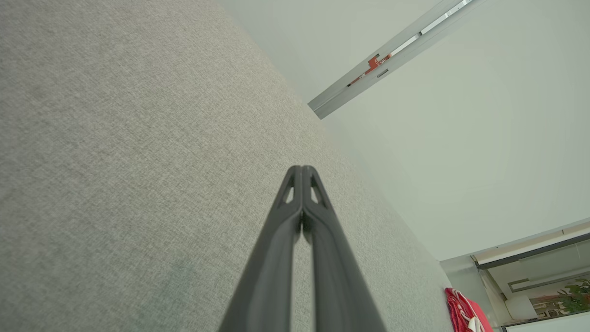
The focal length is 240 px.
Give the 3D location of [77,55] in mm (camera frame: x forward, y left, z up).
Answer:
(155, 153, 78)

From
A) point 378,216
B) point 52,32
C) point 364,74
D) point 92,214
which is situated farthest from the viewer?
point 364,74

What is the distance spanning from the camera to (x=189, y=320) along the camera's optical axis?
0.463 ft

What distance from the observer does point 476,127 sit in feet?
2.373

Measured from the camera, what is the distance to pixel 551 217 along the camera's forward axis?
34.52 inches

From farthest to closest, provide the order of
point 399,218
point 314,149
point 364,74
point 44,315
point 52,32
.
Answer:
point 364,74
point 399,218
point 314,149
point 52,32
point 44,315

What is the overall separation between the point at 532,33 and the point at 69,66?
35.24 inches

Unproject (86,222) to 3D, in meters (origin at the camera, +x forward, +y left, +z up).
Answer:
(0.124, 0.114, -0.031)

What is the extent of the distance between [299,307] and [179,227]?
12.1 centimetres

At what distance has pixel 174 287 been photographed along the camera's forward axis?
142 millimetres

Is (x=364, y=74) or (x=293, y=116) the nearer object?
(x=293, y=116)

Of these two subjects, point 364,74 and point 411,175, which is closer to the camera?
point 364,74

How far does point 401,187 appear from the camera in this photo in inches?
36.15

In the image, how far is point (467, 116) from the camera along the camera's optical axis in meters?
0.709

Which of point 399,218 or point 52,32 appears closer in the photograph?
point 52,32

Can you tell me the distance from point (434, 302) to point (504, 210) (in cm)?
72.3

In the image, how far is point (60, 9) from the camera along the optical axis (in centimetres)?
15.9

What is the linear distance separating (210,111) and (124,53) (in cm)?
8.1

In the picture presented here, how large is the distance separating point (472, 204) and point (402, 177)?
12.20 inches

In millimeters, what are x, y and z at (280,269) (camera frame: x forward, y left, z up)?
(62, 4, -27)

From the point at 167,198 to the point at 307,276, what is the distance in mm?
145

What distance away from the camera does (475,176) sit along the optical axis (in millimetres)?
829

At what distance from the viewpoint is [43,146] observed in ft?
0.400
